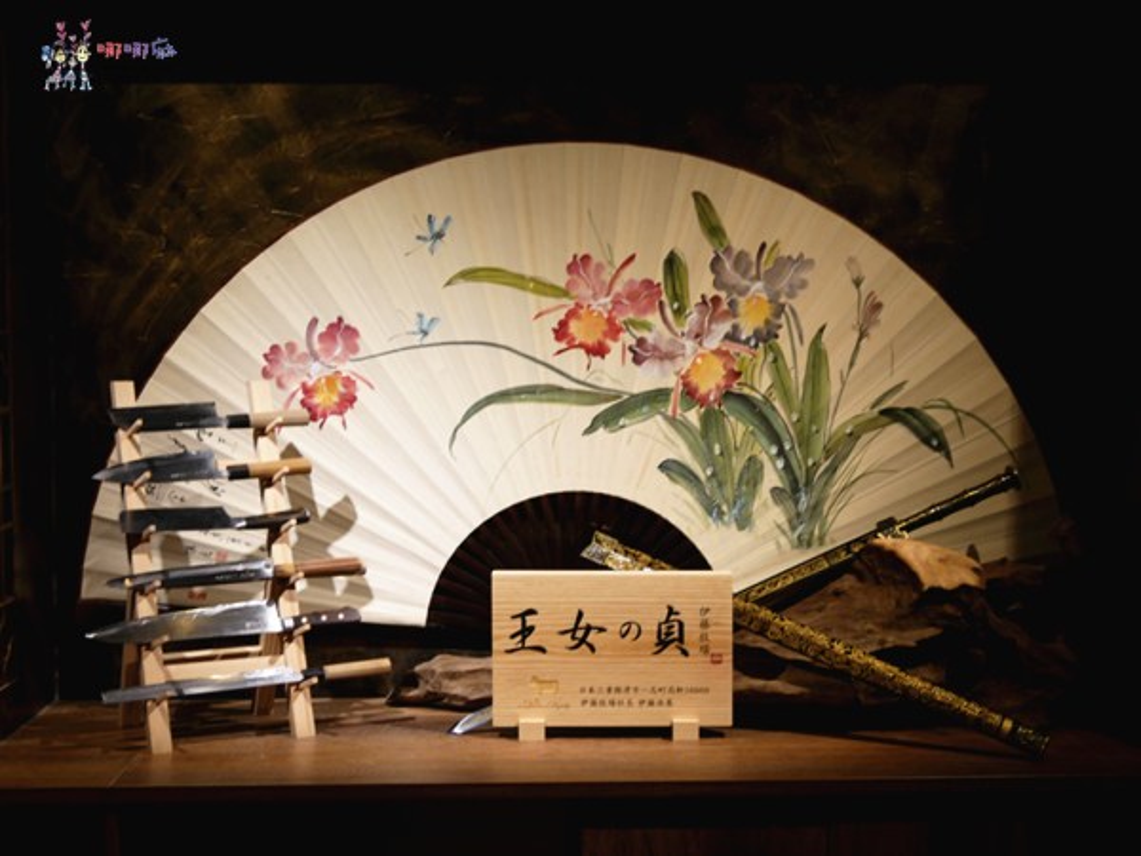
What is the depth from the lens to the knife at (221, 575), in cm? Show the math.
Edge pixels: (107, 582), (365, 565)
True size across the view ≈ 35.3 cm
Size in the image = √((365 - 107)² + (582 - 565)²) = 259 px
Focal length ≈ 1710 px
Distance = focal length · true size / size in the image = 1710 · 35.3 / 259 = 233.1 cm
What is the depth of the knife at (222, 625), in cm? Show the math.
Edge pixels: (86, 634), (359, 611)
True size across the view ≈ 36.9 cm
Size in the image = √((359 - 86)² + (634 - 611)²) = 274 px
Distance = focal length · true size / size in the image = 1710 · 36.9 / 274 = 230.3 cm
